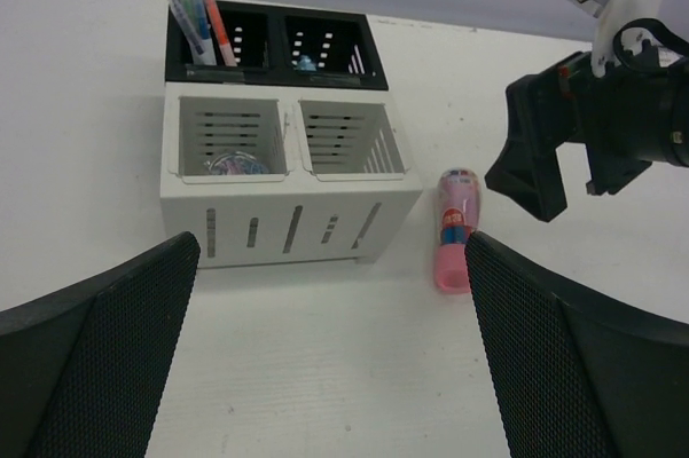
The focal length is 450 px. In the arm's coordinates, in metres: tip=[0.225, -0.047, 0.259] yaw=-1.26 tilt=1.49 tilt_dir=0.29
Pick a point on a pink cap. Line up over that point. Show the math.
Pink cap: at (452, 274)
Spot straight below the gripper: (264, 409)
Error right in the image: about 0.159 m
Error up in the image: about 0.116 m
Image right, in the arm's axes = (cos(yaw), sin(yaw)) = (cos(-1.26), sin(-1.26)) = (0.306, -0.952)
Image up, in the arm's axes = (-sin(yaw), cos(yaw)) = (0.952, 0.306)
Move = error right * image right + error up * image up = 0.159 * (0.306, -0.952) + 0.116 * (0.952, 0.306) = (0.159, -0.116) m
New position = tip + move = (0.225, -0.047) + (0.159, -0.116) = (0.384, -0.163) m
Length of the move = sqrt(0.159^2 + (-0.116)^2) = 0.197 m
Lined up already (within 0.02 m)? 0.197 >= 0.02, so no
